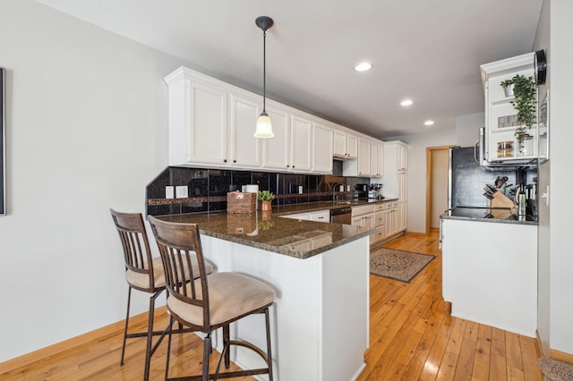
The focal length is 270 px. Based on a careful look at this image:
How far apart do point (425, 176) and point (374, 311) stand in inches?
175

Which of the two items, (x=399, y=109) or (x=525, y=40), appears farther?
(x=399, y=109)

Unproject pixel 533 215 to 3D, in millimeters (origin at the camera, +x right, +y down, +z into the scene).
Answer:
(2170, 225, 2332)

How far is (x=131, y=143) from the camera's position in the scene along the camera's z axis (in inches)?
87.3

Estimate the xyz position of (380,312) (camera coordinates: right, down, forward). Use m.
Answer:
(0.87, 1.12, 2.43)

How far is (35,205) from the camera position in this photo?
5.84ft

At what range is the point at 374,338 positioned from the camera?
203cm

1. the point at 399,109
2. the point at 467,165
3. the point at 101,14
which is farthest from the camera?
the point at 399,109

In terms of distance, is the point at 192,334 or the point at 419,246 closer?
the point at 192,334

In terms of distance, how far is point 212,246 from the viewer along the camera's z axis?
1.94 meters

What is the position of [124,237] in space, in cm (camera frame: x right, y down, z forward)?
(-101, 29, 165)

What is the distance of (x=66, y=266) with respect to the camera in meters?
1.91

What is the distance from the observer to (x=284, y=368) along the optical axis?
1.45 metres

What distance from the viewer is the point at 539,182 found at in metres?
1.94

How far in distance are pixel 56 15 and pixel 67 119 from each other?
2.35 ft

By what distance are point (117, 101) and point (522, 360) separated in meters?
3.50

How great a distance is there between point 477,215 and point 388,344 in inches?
59.7

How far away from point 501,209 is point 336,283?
284cm

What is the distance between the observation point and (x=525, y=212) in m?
2.46

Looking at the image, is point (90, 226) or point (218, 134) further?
point (218, 134)

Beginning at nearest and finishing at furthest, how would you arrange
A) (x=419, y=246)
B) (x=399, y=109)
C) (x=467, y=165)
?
(x=467, y=165), (x=399, y=109), (x=419, y=246)

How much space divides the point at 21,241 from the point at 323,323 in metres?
1.99

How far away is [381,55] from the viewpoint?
2463mm
